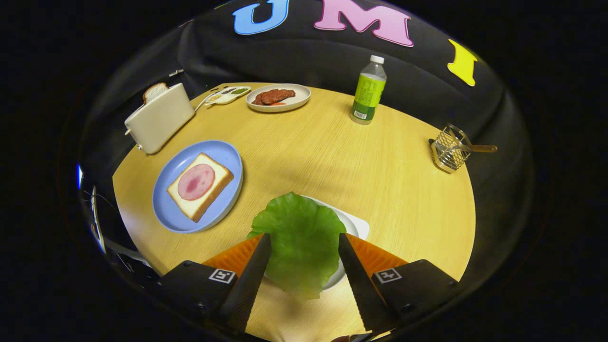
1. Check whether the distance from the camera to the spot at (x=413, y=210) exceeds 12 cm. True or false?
true
